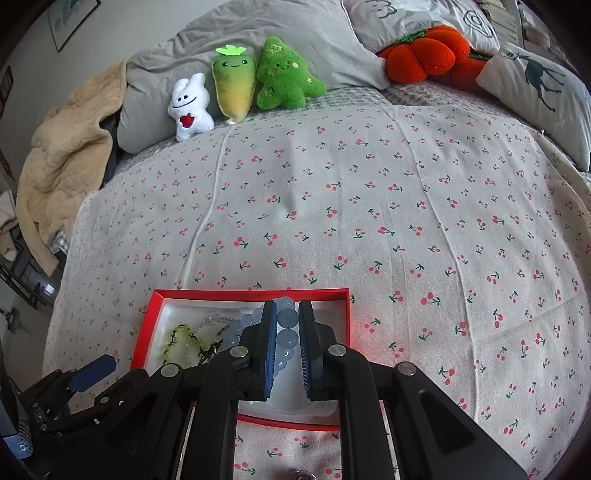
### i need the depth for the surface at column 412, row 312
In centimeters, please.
Roughly 17.2 cm

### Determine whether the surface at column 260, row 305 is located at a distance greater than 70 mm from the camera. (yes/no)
Yes

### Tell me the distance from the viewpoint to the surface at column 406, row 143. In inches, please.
Roughly 10.9 in

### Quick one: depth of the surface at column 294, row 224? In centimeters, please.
Roughly 25.4 cm

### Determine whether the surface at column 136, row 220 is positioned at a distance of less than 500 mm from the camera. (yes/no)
Yes

